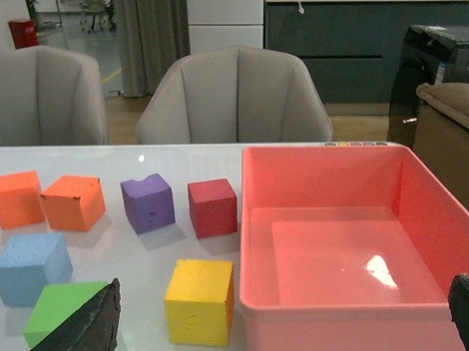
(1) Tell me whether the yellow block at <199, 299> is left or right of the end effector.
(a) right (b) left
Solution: (b)
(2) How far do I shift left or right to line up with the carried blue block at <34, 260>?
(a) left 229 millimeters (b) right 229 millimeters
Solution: (a)
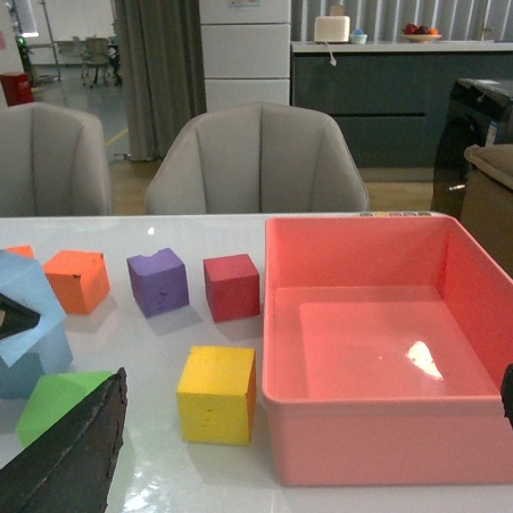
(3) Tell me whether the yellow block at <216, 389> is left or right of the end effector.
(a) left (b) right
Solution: (a)
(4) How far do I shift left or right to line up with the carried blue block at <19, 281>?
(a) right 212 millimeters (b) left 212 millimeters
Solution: (b)
